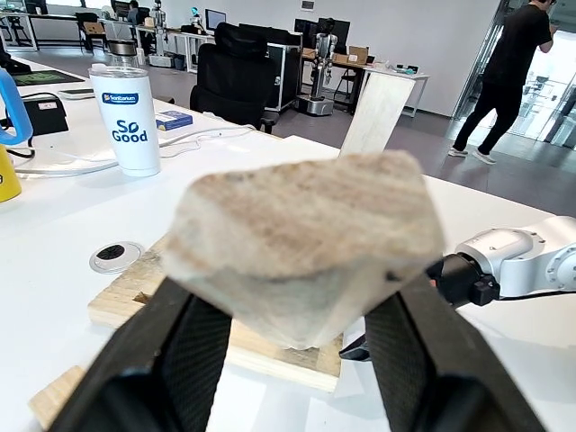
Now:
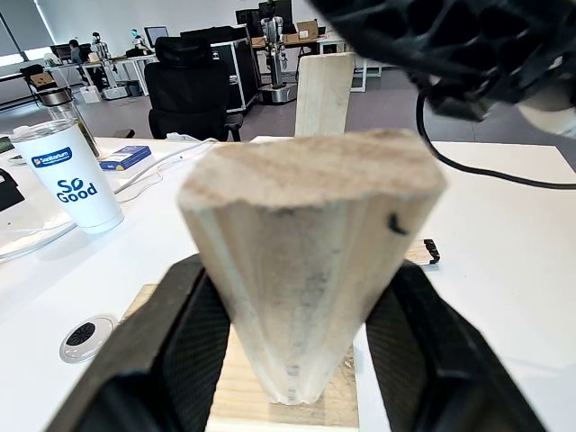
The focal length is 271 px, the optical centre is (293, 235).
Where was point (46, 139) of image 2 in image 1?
[120, 81]
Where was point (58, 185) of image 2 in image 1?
[117, 124]
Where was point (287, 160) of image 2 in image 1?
moved
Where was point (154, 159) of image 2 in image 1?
[195, 129]
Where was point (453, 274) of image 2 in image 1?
hidden
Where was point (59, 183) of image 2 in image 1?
[118, 122]
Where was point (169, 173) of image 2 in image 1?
[206, 144]
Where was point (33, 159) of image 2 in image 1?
[104, 94]
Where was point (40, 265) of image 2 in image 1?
[79, 188]
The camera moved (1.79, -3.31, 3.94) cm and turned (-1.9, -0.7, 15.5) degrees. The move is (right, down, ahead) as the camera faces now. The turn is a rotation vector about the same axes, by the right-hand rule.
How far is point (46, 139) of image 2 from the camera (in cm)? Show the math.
Same point in image 1: (120, 81)
Lens distortion: small
Corrected for the turn = (120, 81) rotated by (1.9, 0.7, -15.5) degrees = (86, 123)
Disparity in x = 86 - 46 = 40 px
Pixels from centre = 86 - 293 = -207 px
Depth = (focal length × move right - pixels from centre × move ahead) / disparity = (271 × 1.79 - (-207) × 3.94) / 40 = (485.09 - (-815.58)) / 40 = 1300.67 / 40 = 32.5 cm
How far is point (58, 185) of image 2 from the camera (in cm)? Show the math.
Same point in image 1: (117, 124)
Lens distortion: small
Corrected for the turn = (117, 124) rotated by (1.9, 0.7, -15.5) degrees = (95, 166)
Disparity in x = 95 - 58 = 37 px
Pixels from centre = 95 - 293 = -198 px
Depth = (focal length × move right - pixels from centre × move ahead) / disparity = (271 × 1.79 - (-198) × 3.94) / 37 = (485.09 - (-780.12)) / 37 = 1265.21 / 37 = 34.2 cm
